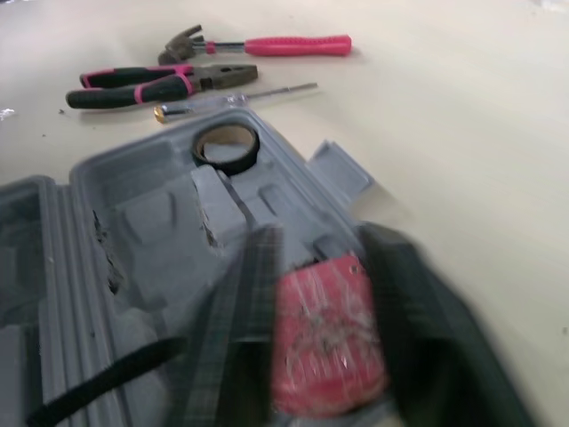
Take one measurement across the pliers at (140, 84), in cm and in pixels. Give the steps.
Actual size ≈ 15.4 cm
Edge pixels: (68, 93), (257, 70)
Size in pixels = √((257 - 68)² + (93 - 70)²) = 190 px
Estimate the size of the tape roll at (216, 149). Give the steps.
Actual size ≈ 4.1 cm
Edge pixels: (192, 149), (258, 149)
Size in pixels = 258 - 192 = 66 px
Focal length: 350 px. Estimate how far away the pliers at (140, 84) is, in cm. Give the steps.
Depth = focal length · actual size / size in pixels = 350 · 15.4 / 190 = 28.4 cm
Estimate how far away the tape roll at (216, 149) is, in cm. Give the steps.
Depth = focal length · actual size / size in pixels = 350 · 4.1 / 66 = 21.7 cm
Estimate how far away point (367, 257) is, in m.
0.082
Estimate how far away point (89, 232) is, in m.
0.174
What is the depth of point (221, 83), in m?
0.293
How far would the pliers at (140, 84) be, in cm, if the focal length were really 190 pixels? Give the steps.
Depth = focal length · actual size / size in pixels = 190 · 15.4 / 190 = 15.4 cm
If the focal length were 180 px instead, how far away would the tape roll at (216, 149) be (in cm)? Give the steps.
Depth = focal length · actual size / size in pixels = 180 · 4.1 / 66 = 11.2 cm
